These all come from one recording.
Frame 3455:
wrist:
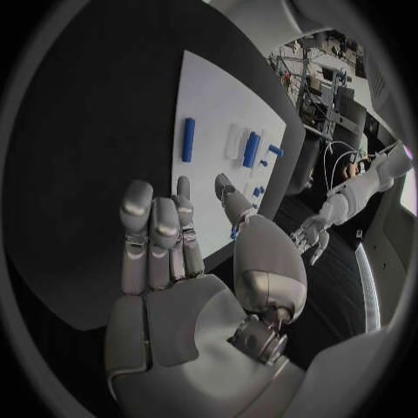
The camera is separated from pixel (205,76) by 12.5 cm.
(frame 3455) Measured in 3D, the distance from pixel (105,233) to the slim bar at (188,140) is 17.3 cm.
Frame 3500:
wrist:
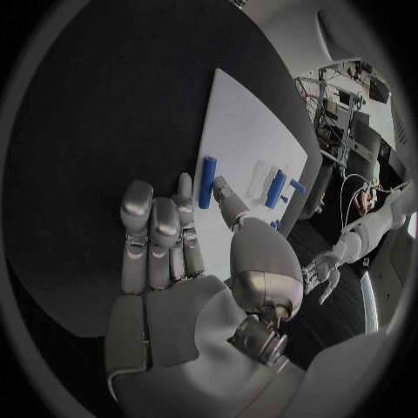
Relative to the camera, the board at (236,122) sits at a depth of 12.3 cm.
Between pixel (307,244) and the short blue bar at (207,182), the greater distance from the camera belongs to pixel (307,244).
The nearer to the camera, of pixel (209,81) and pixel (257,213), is pixel (209,81).
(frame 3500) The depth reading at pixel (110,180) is 9.1 cm.
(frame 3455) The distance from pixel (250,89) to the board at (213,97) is 10.2 cm.
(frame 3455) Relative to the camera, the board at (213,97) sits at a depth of 14.7 cm.
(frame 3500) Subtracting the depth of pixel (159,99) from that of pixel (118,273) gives 6.1 cm.
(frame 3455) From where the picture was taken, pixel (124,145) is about 11.8 cm away.
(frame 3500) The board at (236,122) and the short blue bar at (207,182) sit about 6.9 cm from each other.
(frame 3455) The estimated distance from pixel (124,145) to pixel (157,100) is 6.0 cm.
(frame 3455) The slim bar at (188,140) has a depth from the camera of 14.3 cm.
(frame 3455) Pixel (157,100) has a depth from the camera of 11.4 cm.
